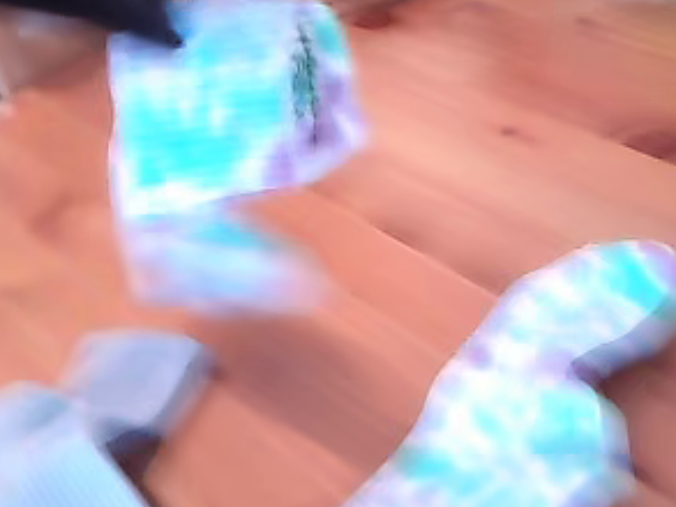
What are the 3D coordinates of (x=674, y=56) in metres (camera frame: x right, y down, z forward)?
(0.214, -0.124, 0.682)

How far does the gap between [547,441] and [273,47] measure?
191 millimetres

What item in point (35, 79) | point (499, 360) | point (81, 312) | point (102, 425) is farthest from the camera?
point (35, 79)

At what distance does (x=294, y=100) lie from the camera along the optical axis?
371 mm

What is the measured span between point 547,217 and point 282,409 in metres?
0.186

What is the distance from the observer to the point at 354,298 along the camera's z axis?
1.812ft

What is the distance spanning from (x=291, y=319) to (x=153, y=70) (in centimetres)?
19.9

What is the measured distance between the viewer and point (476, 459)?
17.07 inches

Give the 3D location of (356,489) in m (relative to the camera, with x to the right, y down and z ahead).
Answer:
(0.008, 0.103, 0.446)

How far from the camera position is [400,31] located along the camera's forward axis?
79.3 centimetres

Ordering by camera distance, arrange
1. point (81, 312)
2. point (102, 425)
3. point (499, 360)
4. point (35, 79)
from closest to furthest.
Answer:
point (499, 360) → point (102, 425) → point (81, 312) → point (35, 79)

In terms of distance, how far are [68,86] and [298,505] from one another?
50.0cm

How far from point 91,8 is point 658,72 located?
16.12 inches

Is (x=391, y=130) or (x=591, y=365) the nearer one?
(x=591, y=365)

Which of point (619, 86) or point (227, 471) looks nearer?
point (227, 471)

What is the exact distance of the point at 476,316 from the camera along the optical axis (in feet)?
1.709

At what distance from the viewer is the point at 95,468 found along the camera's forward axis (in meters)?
0.432

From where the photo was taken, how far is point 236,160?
37.5cm

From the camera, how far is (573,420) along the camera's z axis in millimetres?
424

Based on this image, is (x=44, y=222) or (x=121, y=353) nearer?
(x=121, y=353)

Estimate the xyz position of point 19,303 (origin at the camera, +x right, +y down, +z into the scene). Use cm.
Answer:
(-18.8, 2.9, 61.4)

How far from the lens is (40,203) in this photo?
702mm

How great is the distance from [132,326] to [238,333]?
66 millimetres
